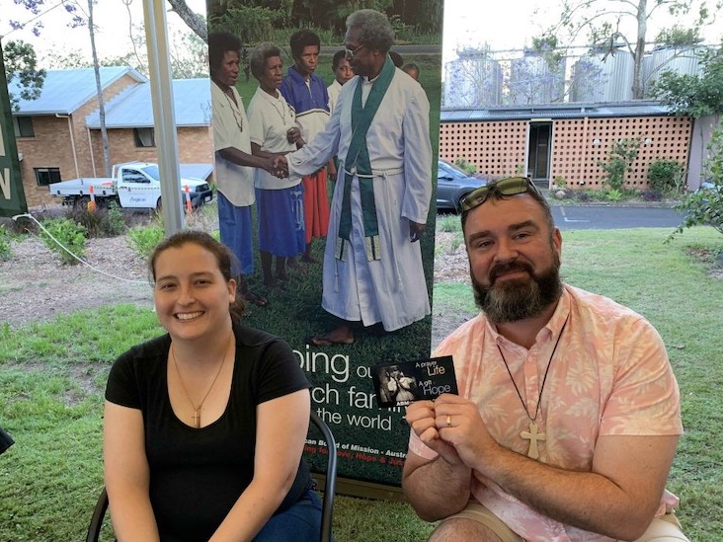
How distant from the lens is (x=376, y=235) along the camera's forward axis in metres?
2.16

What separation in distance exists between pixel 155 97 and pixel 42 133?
1.09 metres

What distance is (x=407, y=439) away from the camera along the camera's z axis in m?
2.40

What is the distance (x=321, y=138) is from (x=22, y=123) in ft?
5.18

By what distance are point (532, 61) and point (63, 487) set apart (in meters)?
3.17

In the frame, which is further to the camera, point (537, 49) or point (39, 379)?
point (39, 379)

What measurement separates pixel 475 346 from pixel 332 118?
115cm

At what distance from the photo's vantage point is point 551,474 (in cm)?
124

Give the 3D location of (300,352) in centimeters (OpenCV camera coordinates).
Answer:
(-28, 38, 240)

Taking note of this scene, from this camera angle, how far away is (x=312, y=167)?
2.20m

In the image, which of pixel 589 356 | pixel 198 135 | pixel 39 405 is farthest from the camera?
pixel 39 405

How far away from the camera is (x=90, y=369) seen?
345 centimetres

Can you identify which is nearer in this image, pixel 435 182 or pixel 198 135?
pixel 435 182

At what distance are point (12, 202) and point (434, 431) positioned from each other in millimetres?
2277

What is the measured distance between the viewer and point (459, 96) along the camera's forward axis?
245 centimetres

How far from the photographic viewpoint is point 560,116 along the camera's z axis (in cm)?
264

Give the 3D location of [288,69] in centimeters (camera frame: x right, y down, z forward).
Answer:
(-30, -84, 214)

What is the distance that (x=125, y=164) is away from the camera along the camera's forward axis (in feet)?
9.17

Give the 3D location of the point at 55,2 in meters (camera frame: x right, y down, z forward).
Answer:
(-1.52, -1.34, 2.54)

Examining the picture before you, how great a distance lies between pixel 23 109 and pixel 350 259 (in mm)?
1893

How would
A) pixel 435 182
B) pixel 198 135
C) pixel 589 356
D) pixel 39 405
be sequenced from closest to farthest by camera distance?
pixel 589 356, pixel 435 182, pixel 198 135, pixel 39 405

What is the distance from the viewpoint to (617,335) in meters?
1.34

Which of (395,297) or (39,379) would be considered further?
(39,379)
